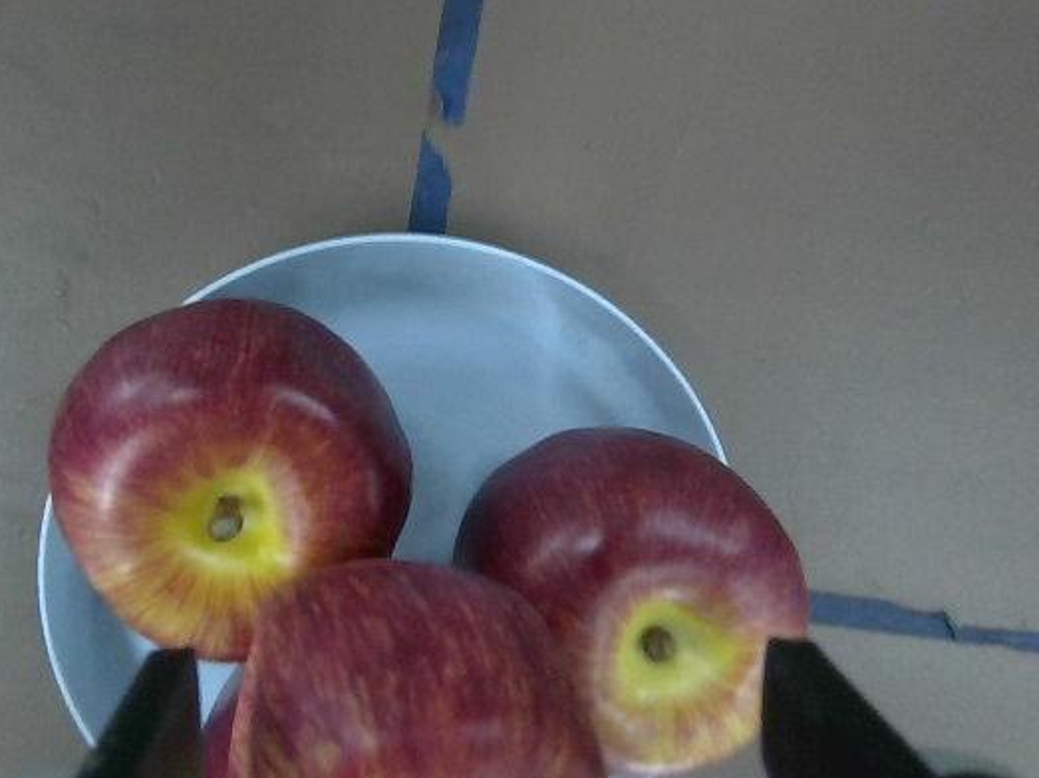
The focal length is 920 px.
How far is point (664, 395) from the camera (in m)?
0.239
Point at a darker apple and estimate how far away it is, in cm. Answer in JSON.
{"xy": [229, 449], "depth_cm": 17.9}
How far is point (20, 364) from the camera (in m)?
0.246
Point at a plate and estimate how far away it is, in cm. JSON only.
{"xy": [497, 352], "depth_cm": 24.5}
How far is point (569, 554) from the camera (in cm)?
19.3
